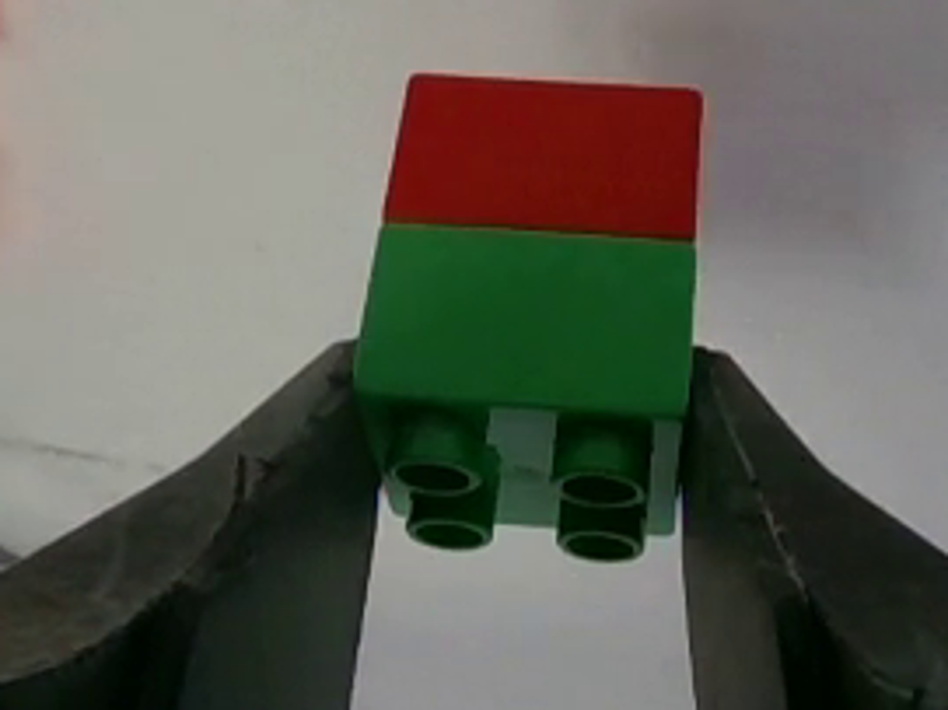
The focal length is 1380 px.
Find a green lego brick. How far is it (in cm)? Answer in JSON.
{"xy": [522, 358], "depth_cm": 12.7}
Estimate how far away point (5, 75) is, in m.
0.23
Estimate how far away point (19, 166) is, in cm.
24.7
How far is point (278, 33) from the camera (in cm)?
21.2
